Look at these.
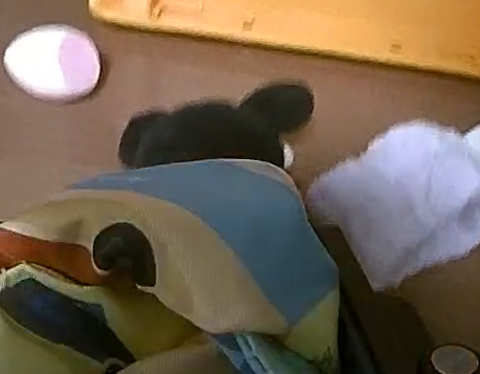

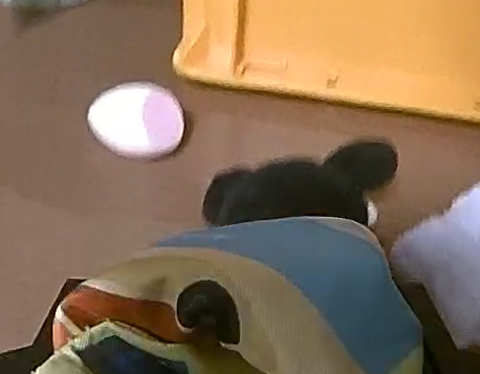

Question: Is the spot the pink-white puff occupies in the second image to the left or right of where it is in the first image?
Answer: right

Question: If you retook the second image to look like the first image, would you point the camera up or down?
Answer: down

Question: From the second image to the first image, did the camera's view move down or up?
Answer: down

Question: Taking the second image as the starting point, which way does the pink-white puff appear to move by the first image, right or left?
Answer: left

